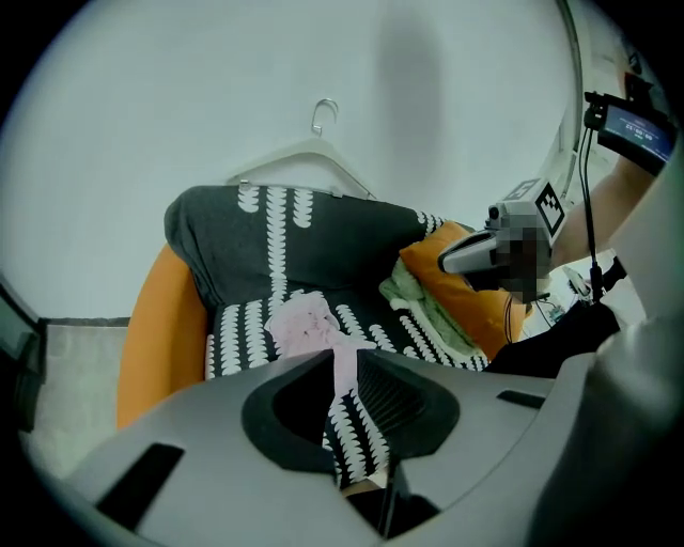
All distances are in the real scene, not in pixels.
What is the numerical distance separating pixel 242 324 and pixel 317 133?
1.724 feet

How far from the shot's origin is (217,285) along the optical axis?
368mm

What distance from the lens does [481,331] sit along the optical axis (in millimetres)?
371

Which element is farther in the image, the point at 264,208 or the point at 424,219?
the point at 424,219

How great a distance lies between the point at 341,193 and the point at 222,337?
1.643 feet

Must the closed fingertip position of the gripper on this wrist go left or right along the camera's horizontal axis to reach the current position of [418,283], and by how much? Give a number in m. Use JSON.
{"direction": "right", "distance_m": 0.260}

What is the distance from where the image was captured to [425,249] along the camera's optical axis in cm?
48.9

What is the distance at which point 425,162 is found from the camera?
1.488ft

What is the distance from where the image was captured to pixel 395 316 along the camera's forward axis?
0.528 m

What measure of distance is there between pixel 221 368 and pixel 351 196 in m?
0.576

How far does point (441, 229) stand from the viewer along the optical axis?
585 mm

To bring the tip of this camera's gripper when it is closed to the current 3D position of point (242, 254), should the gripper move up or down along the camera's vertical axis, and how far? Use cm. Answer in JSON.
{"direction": "up", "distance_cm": 9.7}

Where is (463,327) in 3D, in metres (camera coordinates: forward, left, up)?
(0.436, -0.391, -0.179)

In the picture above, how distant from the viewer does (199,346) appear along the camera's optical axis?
0.937ft

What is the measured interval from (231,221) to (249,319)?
260 millimetres

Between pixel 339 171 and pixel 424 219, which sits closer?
pixel 339 171

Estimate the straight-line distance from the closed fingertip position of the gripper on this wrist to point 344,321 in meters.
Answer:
0.369

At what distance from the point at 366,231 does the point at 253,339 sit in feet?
1.455

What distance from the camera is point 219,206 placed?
30.4 cm

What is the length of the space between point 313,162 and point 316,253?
0.247 metres

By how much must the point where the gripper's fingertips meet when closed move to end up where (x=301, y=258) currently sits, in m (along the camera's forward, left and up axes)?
(0.338, 0.122, 0.094)

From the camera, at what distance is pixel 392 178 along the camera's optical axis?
0.461 m

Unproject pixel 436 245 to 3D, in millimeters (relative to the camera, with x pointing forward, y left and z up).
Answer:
(492, -315, 91)

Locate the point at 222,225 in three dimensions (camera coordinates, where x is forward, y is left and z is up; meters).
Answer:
(0.320, 0.278, 0.108)

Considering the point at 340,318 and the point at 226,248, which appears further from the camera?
the point at 340,318
